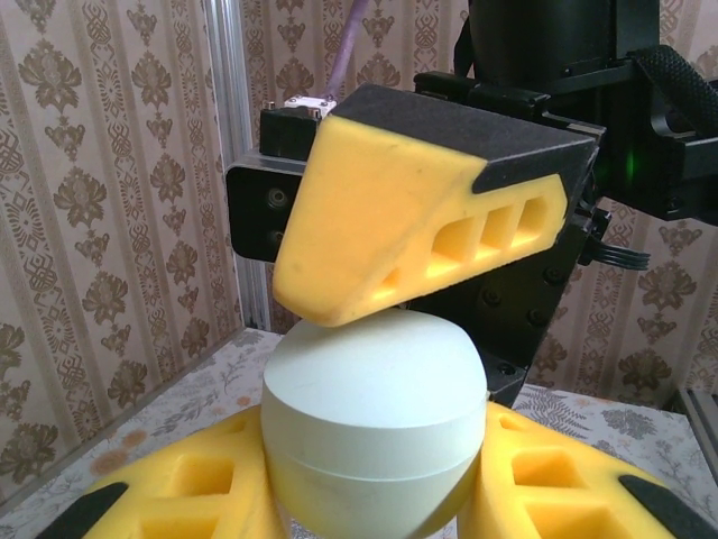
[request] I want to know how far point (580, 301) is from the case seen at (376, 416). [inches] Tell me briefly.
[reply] I get 26.1 inches.
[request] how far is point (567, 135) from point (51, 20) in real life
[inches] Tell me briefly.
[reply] Close to 23.5 inches.
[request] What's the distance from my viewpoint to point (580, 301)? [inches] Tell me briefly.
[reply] About 25.3 inches.
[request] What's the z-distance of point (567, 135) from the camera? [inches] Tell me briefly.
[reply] The depth is 3.4 inches.
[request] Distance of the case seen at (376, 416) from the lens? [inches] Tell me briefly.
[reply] Estimated at 2.4 inches.
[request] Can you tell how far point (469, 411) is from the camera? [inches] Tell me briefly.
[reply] Estimated at 2.6 inches.
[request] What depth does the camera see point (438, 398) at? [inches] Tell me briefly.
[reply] Looks like 2.6 inches.
